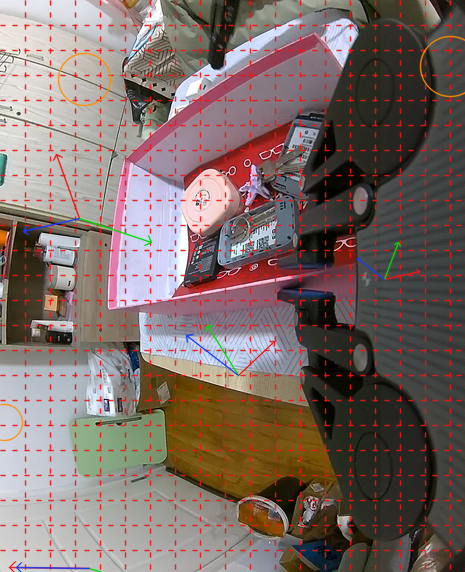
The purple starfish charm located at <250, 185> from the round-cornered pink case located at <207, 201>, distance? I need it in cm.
5 centimeters
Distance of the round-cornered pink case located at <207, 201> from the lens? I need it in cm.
31 centimeters
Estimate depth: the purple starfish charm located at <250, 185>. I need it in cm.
29 centimeters
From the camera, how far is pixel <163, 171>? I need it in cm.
36 centimeters
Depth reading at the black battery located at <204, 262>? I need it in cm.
31 centimeters
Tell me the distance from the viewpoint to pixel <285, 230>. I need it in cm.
24 centimeters
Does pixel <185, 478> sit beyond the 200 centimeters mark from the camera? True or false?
false
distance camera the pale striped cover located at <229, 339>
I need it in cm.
30 centimeters
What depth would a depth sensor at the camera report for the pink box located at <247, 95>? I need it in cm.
23 centimeters
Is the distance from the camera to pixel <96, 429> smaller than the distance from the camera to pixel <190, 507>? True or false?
false
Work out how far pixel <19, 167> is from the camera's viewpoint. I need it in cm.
74 centimeters
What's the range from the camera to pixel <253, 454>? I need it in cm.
103 centimeters
